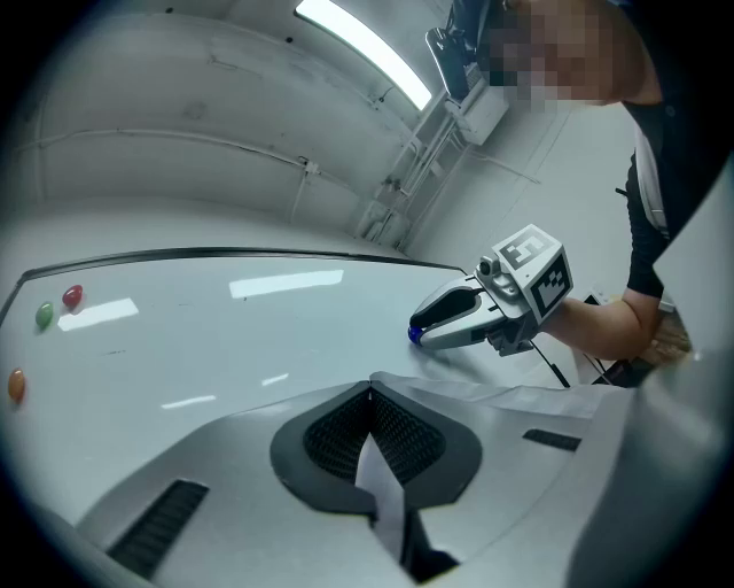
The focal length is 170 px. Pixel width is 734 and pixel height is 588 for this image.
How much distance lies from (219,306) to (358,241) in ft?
6.33

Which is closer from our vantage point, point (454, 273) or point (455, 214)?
point (454, 273)

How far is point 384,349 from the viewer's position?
0.19 meters

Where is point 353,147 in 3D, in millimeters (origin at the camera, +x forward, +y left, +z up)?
(1419, 133, 1468)

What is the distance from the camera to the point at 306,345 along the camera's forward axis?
0.517 feet

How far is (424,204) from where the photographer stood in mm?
2295

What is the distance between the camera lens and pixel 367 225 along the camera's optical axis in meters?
2.02

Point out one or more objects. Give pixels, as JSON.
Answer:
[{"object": "paper", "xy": [380, 488]}]

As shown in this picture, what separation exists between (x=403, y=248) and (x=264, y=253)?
2.53 meters

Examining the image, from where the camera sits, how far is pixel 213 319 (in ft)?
0.43

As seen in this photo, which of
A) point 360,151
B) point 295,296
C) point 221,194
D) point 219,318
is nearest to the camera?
point 219,318

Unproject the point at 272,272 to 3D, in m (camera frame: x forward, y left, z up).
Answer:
(0.210, 0.124, 0.029)

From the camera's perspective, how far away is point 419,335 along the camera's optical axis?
21.0 centimetres

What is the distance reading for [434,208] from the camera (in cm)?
229.1

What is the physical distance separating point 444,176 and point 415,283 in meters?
2.62

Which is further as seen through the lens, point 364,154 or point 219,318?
point 364,154

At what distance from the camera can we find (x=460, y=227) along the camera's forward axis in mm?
2068

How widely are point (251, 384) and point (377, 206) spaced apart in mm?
2100
